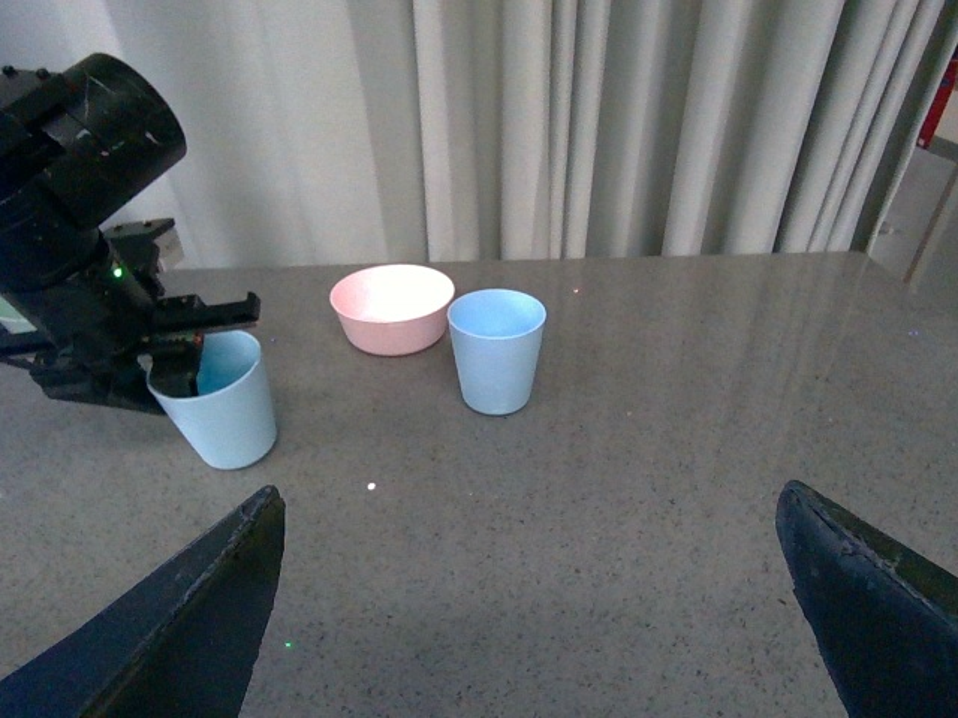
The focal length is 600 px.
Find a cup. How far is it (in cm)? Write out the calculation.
Position in the image: (497, 325)
Opposite edges: (496, 289), (496, 415)
Apparent size = 415 − 289 = 126 px
Real size ≈ 10.5 cm
Depth = focal length × real size / apparent size = 600 × 10.5 / 126 = 50.0 cm
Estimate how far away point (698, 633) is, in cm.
32.7
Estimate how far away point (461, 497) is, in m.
0.41
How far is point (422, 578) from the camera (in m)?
0.36
